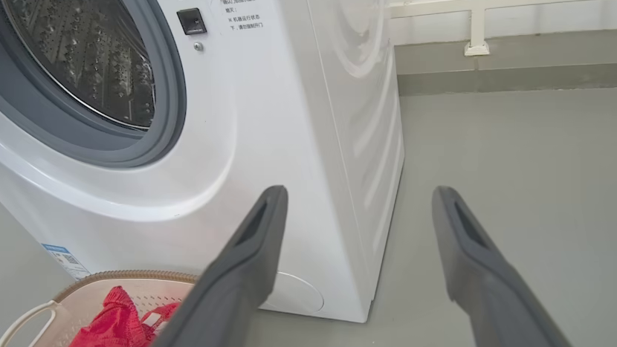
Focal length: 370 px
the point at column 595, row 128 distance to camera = 697mm.
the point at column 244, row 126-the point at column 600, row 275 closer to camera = The point at column 244, row 126.
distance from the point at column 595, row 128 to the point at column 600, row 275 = 376mm.
